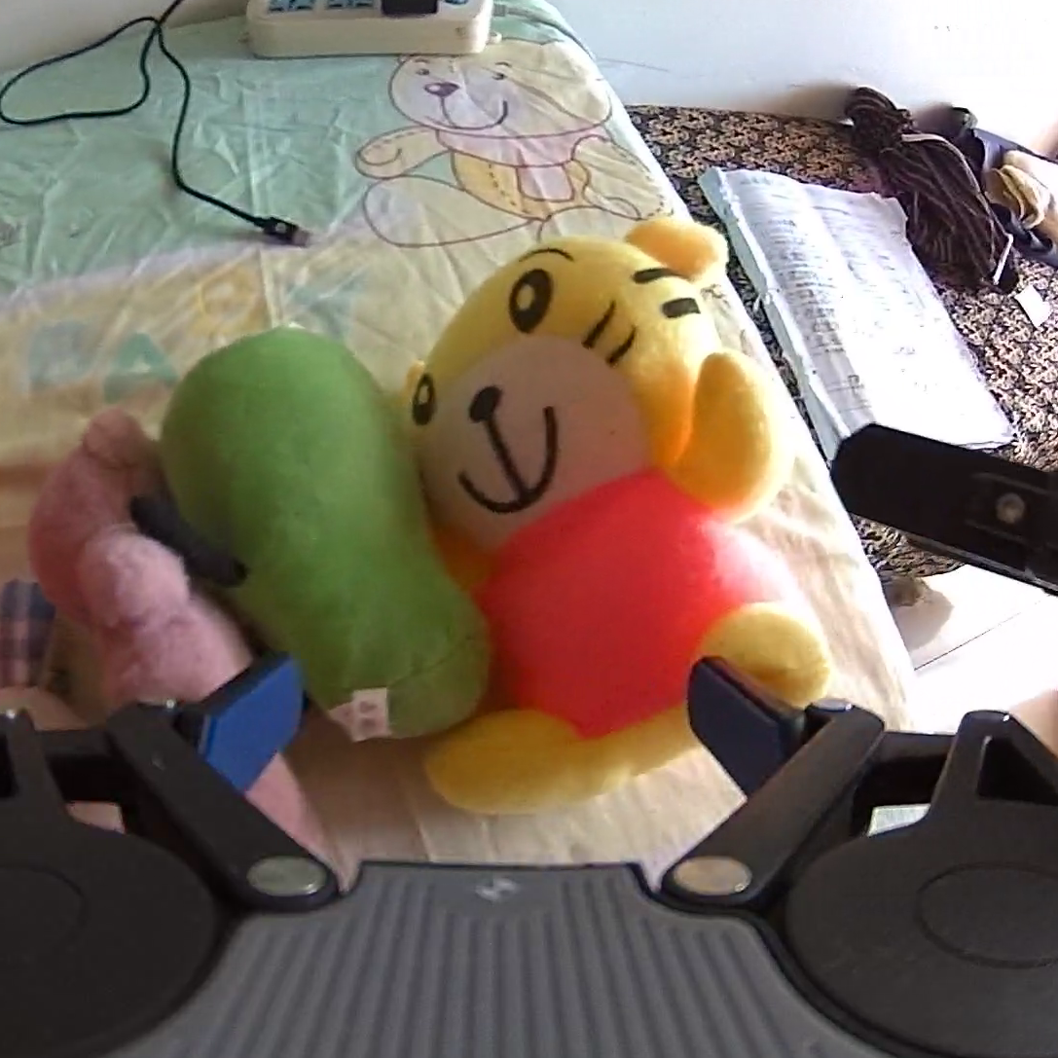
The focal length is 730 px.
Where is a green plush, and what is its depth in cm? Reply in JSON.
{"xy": [287, 462], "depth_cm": 19.0}
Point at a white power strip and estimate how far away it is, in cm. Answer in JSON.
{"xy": [310, 10], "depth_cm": 39.1}
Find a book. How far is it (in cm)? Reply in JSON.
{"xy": [860, 322], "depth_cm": 51.4}
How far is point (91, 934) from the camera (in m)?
0.045
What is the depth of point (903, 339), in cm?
52.1
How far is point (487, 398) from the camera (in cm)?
21.2
